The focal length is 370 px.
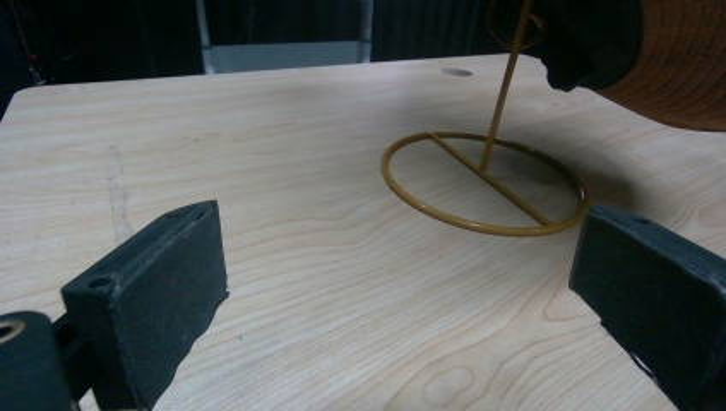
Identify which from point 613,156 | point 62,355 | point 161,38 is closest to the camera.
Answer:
point 62,355

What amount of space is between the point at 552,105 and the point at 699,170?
181mm

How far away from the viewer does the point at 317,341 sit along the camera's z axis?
0.164 metres

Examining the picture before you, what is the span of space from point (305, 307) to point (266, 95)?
1.070 ft

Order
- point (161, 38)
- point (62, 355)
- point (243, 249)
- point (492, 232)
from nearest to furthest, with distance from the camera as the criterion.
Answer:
point (62, 355), point (243, 249), point (492, 232), point (161, 38)

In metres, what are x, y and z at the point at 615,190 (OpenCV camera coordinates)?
(0.203, -0.012, 0.297)

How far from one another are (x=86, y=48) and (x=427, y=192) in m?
1.673

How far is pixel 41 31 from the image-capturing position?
1.344 meters

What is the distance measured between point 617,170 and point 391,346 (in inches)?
11.32

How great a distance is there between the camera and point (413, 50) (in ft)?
8.132

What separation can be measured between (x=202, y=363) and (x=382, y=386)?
7.4cm

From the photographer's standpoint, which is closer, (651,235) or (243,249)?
(651,235)

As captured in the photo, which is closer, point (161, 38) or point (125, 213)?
point (125, 213)

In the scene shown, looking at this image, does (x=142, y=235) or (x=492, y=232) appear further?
(x=492, y=232)

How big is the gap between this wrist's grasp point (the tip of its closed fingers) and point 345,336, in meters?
0.076

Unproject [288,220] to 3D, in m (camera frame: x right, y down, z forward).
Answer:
(-0.048, 0.009, 0.237)

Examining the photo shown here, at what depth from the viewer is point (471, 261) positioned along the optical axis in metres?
0.216

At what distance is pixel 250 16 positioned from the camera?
175.3 cm

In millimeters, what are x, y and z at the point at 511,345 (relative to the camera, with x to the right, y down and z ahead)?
(67, 63, 169)

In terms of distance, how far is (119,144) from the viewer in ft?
1.010

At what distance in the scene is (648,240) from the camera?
0.236ft

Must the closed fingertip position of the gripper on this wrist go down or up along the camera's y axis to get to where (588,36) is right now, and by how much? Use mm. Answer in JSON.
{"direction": "up", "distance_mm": 117}

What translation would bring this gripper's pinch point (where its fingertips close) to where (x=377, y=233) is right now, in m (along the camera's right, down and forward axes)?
(-0.001, 0.010, 0.117)

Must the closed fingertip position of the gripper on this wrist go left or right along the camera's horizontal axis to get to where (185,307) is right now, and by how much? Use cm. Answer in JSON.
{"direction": "left", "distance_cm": 4.6}

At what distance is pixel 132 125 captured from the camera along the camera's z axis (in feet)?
1.121

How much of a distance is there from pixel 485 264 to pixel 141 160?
10.39 inches

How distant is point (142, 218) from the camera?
0.747 ft
